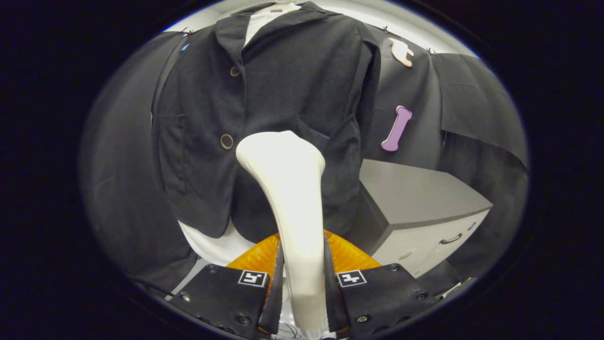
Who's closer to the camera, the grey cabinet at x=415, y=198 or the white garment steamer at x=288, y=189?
white garment steamer
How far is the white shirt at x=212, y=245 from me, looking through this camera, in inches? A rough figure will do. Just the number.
9
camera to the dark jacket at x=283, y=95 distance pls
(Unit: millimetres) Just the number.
178
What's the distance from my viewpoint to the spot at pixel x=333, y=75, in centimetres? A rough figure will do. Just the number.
17
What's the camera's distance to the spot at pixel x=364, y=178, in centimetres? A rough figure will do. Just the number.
30
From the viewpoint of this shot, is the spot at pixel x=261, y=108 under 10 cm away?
No.
